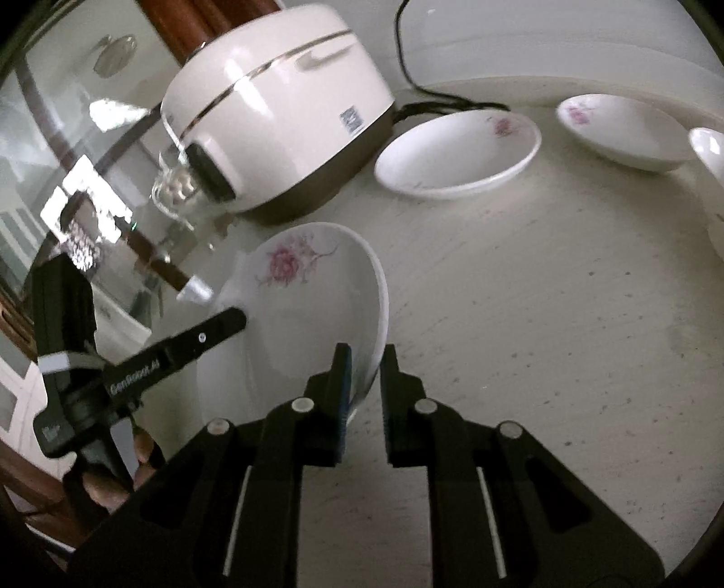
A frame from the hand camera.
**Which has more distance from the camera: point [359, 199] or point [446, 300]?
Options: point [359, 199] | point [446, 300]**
point [359, 199]

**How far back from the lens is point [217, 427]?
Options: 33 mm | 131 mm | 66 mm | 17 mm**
66 mm

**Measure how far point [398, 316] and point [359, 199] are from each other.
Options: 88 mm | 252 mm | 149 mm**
149 mm

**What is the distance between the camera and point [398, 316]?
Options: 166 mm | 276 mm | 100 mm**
166 mm

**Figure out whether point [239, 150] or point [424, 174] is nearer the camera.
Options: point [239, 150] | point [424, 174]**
point [239, 150]

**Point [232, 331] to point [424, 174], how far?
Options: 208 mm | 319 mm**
208 mm

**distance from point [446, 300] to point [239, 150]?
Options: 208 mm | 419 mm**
208 mm

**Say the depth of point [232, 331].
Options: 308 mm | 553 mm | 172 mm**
172 mm

